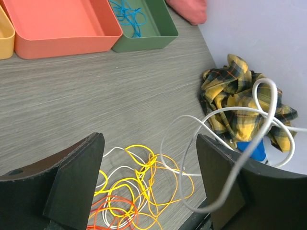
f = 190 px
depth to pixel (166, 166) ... 42cm
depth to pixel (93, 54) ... 39cm
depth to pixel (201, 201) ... 46cm
